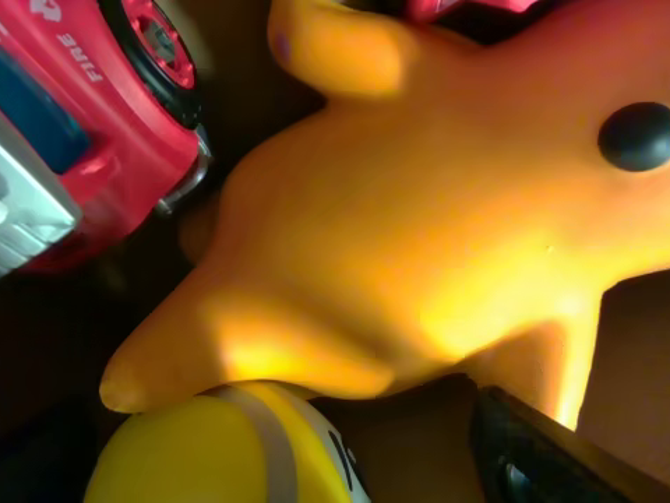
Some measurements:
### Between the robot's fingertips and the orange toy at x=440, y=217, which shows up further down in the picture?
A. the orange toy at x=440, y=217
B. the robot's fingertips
B.

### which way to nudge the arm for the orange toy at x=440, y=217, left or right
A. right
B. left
A.

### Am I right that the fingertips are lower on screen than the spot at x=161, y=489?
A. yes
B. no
B.

